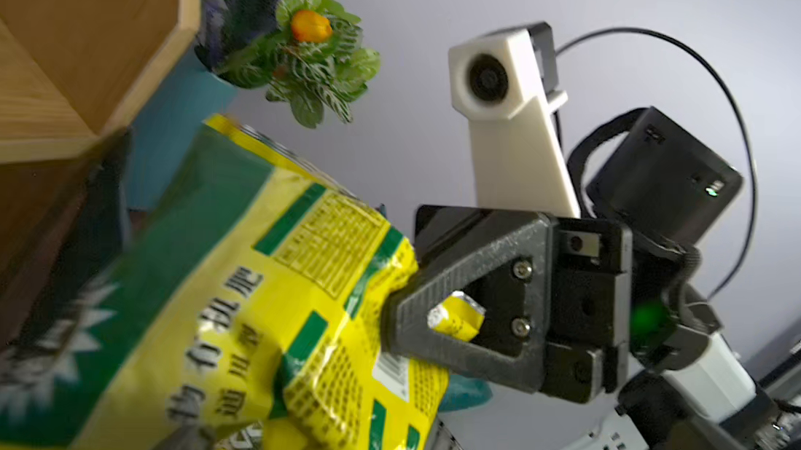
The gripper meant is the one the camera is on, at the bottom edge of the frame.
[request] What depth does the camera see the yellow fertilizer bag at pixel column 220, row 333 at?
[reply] That's 12.1 centimeters.
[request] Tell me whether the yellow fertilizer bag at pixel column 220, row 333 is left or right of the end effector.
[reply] Left, that's it.
